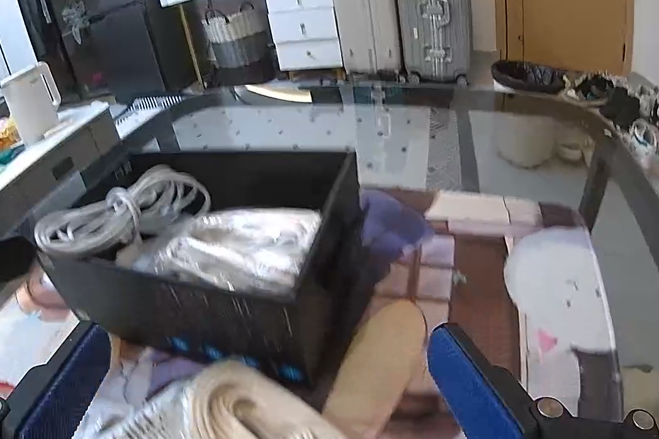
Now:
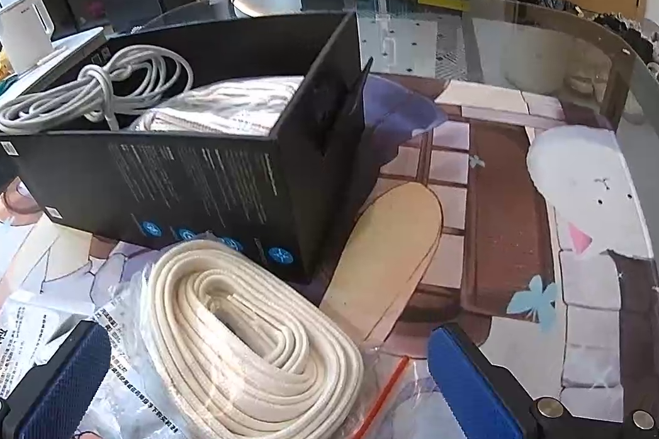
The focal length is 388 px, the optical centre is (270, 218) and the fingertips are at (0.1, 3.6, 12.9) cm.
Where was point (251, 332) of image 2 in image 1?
[271, 437]
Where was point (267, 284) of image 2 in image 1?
[282, 399]
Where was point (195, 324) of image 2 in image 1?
[227, 432]
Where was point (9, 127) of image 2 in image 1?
[49, 249]
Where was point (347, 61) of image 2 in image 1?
[348, 200]
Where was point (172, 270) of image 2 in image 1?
[208, 391]
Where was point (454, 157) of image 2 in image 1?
[439, 274]
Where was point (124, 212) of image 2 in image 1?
[154, 328]
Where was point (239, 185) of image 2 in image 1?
[260, 323]
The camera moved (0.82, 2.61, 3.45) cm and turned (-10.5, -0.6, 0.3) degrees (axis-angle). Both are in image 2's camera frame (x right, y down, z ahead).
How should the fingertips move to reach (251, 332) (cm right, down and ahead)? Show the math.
In image 1: (271, 437)
Lens distortion: noticeable, but triangulation still works here
Without the rotation = (271, 437) rotated by (10.5, 0.6, -0.3) degrees = (276, 351)
Shift in x = 276 - 251 = 25 px
Pixels from centre = 276 - 270 = 6 px
Depth = (focal length * move right - pixels from centre * move ahead) / shift = (388 * 0.82 - 6 * 3.45) / 25 = (318.16 - 20.7) / 25 = 297.46 / 25 = 11.9 cm
Right of the camera = (x - centre x) * depth / focal length = (251 - 270) * 11.9 / 388 = -0.6 cm
Down from the camera = (y - centre y) * depth / focal length = (332 - 218) * 11.9 / 388 = 3.5 cm
From the fingertips = (right, down, depth) - fingertips = (-0.6, 3.5, 11.9) - (0.1, 3.6, 12.9) = (-0.7, -0.1, -1.0) cm
If I closed now, would that point be between the fingertips? yes
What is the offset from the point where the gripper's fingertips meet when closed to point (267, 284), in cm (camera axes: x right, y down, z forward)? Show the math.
In image 1: (282, 399)
Lens distortion: too large to triangulate
Depth: about 13.2 cm
Right of the camera = (x - centre x) * depth / focal length = (267 - 270) * 13.2 / 388 = -0.1 cm
Down from the camera = (y - centre y) * depth / focal length = (284 - 218) * 13.2 / 388 = 2.2 cm
From the fingertips = (right, down, depth) - fingertips = (-0.1, 2.2, 13.2) - (0.1, 3.6, 12.9) = (-0.2, -1.4, 0.3) cm
If I closed now, would that point be between the fingertips? maybe
